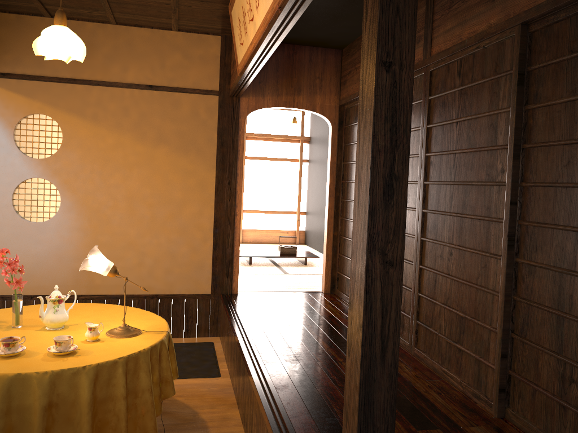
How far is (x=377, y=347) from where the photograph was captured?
1280 mm

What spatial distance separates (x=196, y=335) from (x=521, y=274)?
3.44 m

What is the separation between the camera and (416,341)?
136 inches

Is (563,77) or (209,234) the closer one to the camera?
(563,77)

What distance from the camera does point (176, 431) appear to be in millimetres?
3155

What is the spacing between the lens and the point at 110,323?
3.04 metres

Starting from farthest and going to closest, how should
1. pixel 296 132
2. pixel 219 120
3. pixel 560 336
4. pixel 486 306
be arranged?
pixel 296 132 → pixel 219 120 → pixel 486 306 → pixel 560 336

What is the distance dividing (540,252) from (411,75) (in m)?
1.54

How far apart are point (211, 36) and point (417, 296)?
3.21 meters

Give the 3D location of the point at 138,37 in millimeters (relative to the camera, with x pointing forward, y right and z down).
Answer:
(4813, -1447, -1585)

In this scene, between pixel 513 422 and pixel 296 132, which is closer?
pixel 513 422

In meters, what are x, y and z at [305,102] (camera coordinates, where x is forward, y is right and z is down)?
(5.20, 0.17, -1.04)

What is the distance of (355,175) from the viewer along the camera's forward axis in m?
1.35

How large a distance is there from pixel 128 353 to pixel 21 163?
2.91 meters

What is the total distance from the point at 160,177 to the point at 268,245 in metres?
4.54

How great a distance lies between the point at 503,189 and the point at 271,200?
11.3m

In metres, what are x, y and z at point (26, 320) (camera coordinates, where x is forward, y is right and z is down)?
(3.03, -1.59, 0.72)

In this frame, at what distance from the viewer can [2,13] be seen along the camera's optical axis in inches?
179

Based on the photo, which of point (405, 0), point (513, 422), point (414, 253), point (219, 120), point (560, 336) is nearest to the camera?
point (405, 0)

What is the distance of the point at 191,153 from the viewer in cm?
497

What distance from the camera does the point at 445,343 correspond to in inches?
122

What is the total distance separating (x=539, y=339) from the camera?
2369mm

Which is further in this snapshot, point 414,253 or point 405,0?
point 414,253
